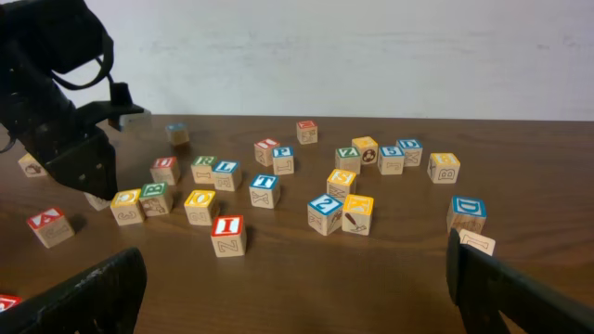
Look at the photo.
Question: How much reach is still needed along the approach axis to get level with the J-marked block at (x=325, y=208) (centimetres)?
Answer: 20.5 cm

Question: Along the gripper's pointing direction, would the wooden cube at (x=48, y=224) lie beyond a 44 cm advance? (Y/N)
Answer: N

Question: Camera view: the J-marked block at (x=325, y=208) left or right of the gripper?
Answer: right

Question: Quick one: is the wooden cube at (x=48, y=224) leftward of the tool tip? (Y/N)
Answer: Y

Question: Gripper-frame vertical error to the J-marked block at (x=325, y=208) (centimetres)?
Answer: down by 10.5 cm

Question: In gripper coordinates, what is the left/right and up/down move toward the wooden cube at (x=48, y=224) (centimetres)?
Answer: left by 27.1 cm; down by 12.3 cm

